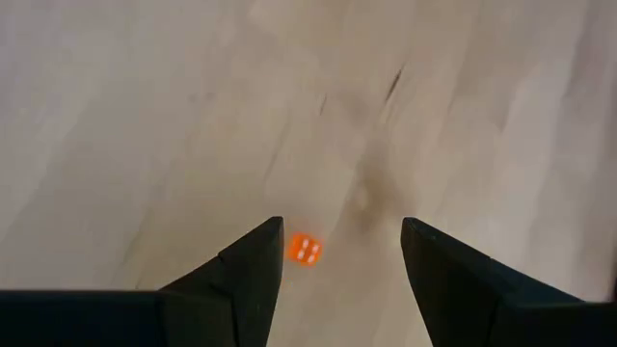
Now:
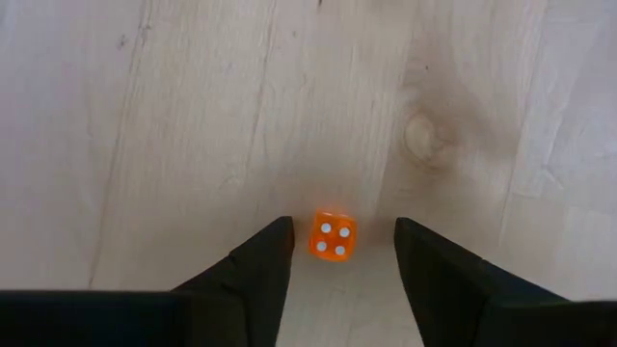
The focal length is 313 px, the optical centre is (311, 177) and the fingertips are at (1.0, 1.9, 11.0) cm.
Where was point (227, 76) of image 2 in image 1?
[257, 142]
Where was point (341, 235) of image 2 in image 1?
[313, 249]
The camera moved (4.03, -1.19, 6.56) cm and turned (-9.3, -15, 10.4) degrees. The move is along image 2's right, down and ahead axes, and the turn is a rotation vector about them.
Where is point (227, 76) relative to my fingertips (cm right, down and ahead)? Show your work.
Same point in image 1: (257, 142)
Lens distortion: small
Without the rotation = (257, 142) rotated by (9.3, 15, -10.4) degrees = (329, 93)
Parallax in x = 329 - 227 = 102 px
Pixels from centre = 329 - 311 = 18 px
Depth = (focal length * move right - pixels from centre * move ahead) / parallax = (313 * 4.03 - 18 * 6.56) / 102 = (1261.39 - 118.08) / 102 = 1143.31 / 102 = 11.2 cm
Right of the camera = (x - centre x) * depth / focal length = (227 - 311) * 11.2 / 313 = -3.0 cm
Down from the camera = (y - centre y) * depth / focal length = (76 - 177) * 11.2 / 313 = -3.6 cm
Offset = (right, down, depth) - fingertips = (-3.0, -3.6, 11.2) - (1.0, 1.9, 11.0) = (-4.0, -5.5, 0.2) cm
Would the fingertips close on that exact spot? no
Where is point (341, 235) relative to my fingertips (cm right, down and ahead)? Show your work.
Same point in image 1: (313, 249)
Lens distortion: small
Without the rotation = (313, 249) rotated by (9.3, 15, -10.4) degrees = (404, 190)
Parallax in x = 404 - 341 = 63 px
Pixels from centre = 404 - 311 = 93 px
Depth = (focal length * move right - pixels from centre * move ahead) / parallax = (313 * 4.03 - 93 * 6.56) / 63 = (1261.39 - 610.08) / 63 = 651.31 / 63 = 10.3 cm
Right of the camera = (x - centre x) * depth / focal length = (341 - 311) * 10.3 / 313 = 1.0 cm
Down from the camera = (y - centre y) * depth / focal length = (235 - 177) * 10.3 / 313 = 1.9 cm
Offset = (right, down, depth) - fingertips = (1.0, 1.9, 10.3) - (1.0, 1.9, 11.0) = (0.0, 0.0, -0.7) cm
Would the fingertips close on that exact spot? yes
